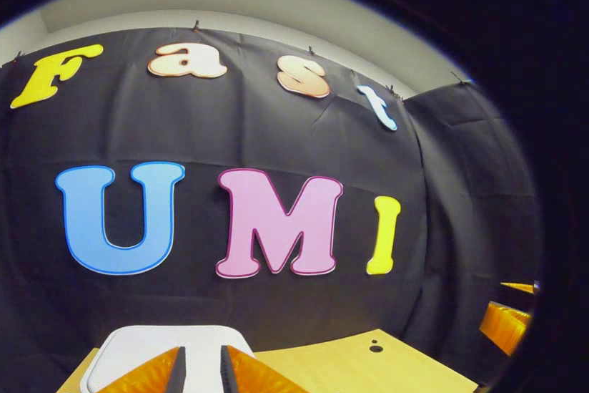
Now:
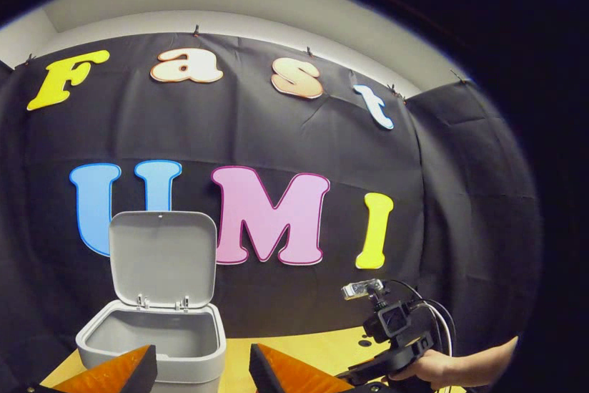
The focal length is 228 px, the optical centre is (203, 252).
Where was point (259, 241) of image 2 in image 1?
[271, 251]
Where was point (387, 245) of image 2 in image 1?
[395, 248]
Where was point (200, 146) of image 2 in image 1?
[205, 147]
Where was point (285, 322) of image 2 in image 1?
[297, 334]
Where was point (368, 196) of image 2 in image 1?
[378, 199]
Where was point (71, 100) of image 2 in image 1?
[59, 96]
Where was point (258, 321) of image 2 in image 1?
[270, 335]
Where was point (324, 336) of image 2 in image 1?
[335, 344]
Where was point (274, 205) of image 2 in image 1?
[286, 211]
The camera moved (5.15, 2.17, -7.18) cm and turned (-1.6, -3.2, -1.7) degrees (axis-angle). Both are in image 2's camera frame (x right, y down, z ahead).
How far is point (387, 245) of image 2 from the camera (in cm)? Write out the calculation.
In image 1: (395, 248)
Lens distortion: too large to triangulate
Depth ≈ 64.0 cm
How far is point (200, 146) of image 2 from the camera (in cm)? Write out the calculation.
In image 1: (205, 147)
Lens distortion: too large to triangulate
Depth ≈ 59.3 cm
